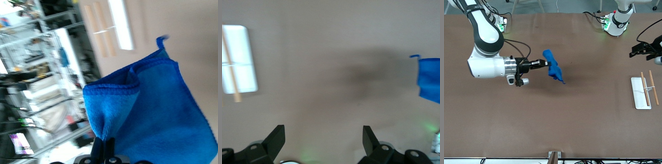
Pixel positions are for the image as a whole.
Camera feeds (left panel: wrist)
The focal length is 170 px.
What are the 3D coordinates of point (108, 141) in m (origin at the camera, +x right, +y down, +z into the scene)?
(0.000, 0.051, 0.148)

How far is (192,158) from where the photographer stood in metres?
0.17

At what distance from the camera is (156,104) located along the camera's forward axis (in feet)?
0.56

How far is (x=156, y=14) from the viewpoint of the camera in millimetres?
558

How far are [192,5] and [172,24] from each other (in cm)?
9.0

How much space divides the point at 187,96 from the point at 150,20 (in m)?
0.48

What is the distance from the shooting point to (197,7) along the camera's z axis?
1.398 feet

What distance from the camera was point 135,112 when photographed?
164 millimetres

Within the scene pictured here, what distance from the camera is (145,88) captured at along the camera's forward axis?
170 mm

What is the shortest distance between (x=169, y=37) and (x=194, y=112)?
425 mm

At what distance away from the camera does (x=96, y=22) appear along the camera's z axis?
1.05 m

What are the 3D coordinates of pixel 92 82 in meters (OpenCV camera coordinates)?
(-0.014, 0.001, 0.150)

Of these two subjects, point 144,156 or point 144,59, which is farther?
point 144,59

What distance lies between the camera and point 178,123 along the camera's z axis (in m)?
0.17

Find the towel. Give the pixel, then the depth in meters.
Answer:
[160,114], 0.171 meters

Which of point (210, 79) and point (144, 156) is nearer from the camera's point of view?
point (144, 156)

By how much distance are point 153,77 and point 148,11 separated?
0.48 meters

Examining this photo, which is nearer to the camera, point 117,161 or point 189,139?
point 117,161
